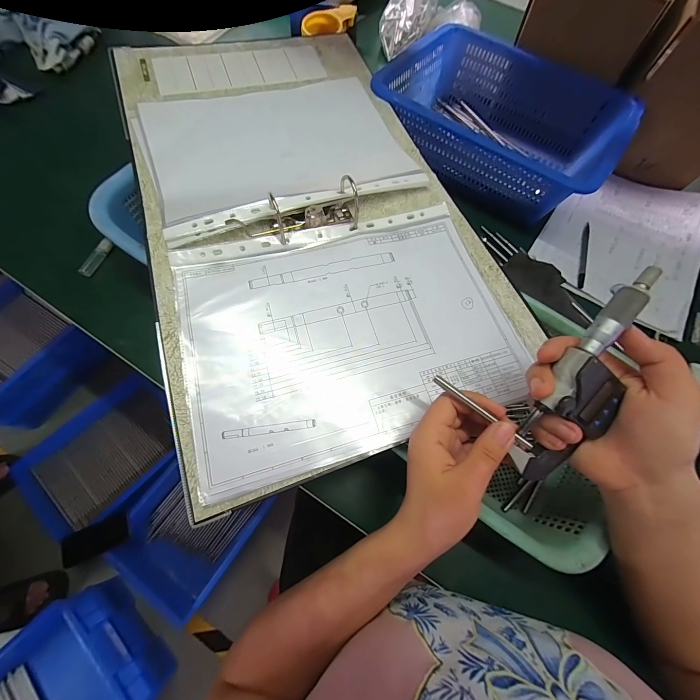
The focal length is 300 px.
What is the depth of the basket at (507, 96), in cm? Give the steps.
Endpoints: (377, 71), (606, 179)
Actual size ≈ 41.6 cm
Size in the image = √((606 − 377)² + (179 − 71)²) = 253 px
Depth = focal length × actual size ÷ size in the image = 300 × 41.6 ÷ 253 = 49.3 cm
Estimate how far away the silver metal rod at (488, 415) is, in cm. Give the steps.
Endpoints: (433, 378), (532, 449)
Actual size ≈ 8.8 cm
Size in the image = √((532 − 433)² + (449 − 378)²) = 122 px
Depth = focal length × actual size ÷ size in the image = 300 × 8.8 ÷ 122 = 21.6 cm
